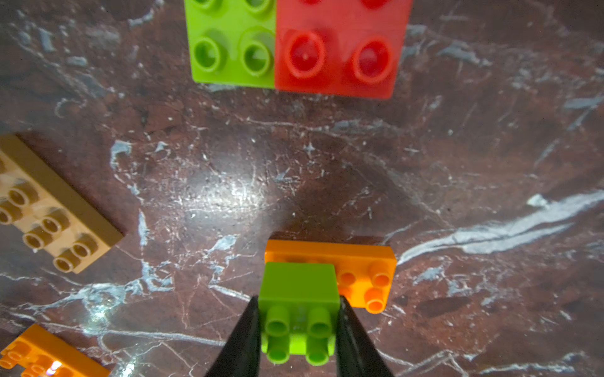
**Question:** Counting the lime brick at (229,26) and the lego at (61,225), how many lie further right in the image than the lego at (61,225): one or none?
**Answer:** one

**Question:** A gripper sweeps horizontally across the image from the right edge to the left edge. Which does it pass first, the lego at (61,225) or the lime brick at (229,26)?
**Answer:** the lime brick

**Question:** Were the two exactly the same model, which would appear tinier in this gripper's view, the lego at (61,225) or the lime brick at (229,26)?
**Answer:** the lego

